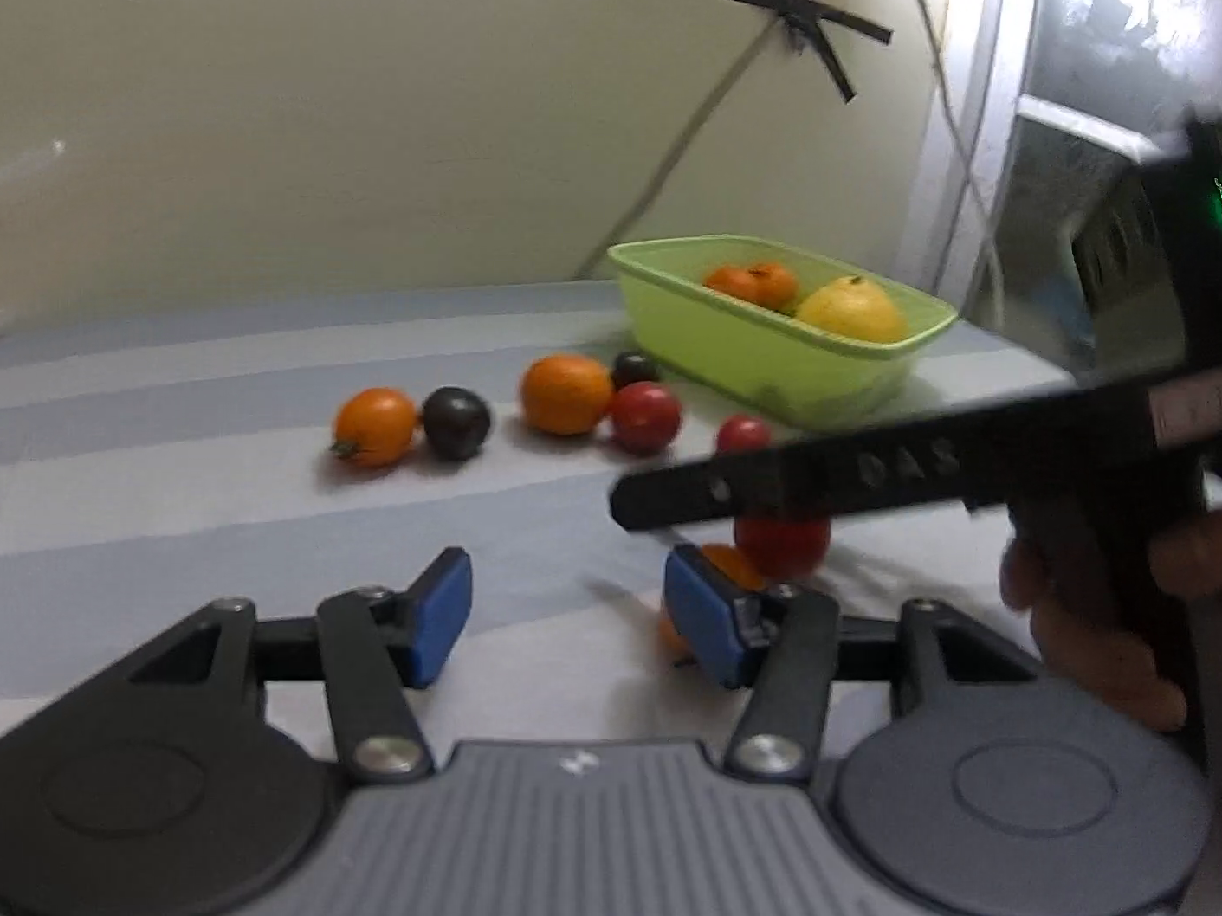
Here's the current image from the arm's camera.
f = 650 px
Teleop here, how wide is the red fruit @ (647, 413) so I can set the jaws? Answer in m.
0.028 meters.
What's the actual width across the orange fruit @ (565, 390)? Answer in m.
0.037 meters.
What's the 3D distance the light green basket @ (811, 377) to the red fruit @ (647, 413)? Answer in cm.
8.4 centimeters.
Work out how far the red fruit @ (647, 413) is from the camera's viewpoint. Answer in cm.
25.0 centimeters.
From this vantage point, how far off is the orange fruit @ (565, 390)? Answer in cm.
25.2 centimeters.
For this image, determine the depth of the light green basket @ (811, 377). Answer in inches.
10.9 inches.
